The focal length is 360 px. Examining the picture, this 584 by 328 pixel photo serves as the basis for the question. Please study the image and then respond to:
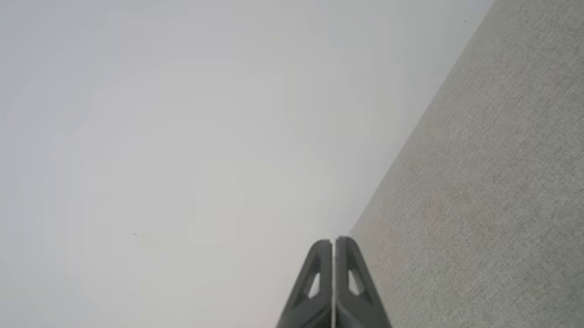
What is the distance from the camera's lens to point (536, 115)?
0.735ft

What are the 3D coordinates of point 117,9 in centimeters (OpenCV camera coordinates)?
(-23.9, -21.2, 53.2)

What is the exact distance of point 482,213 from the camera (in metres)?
0.24

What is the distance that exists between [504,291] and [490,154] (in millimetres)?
105

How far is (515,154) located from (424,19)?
391mm

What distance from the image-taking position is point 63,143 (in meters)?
0.60

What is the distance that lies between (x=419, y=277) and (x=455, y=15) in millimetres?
438

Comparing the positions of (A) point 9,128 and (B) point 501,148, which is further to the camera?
(A) point 9,128

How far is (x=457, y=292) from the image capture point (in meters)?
0.23

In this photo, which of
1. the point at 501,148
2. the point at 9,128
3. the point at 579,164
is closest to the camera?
the point at 579,164

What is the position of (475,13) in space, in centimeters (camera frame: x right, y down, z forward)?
(27.8, -22.9, 53.5)

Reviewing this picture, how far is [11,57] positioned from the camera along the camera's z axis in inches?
21.91

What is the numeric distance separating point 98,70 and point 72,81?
4.5 cm

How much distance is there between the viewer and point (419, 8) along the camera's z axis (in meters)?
0.54

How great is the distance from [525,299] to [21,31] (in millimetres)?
671

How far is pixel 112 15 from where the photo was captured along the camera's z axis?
0.54 m

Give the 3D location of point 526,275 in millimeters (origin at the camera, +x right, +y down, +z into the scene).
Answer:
(130, 62, 184)

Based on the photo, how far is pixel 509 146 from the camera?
23.8cm

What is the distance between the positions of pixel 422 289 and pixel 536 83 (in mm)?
173

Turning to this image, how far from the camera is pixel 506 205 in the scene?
0.22 metres

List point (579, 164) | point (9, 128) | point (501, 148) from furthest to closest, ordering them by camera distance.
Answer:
1. point (9, 128)
2. point (501, 148)
3. point (579, 164)

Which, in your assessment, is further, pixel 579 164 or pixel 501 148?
pixel 501 148
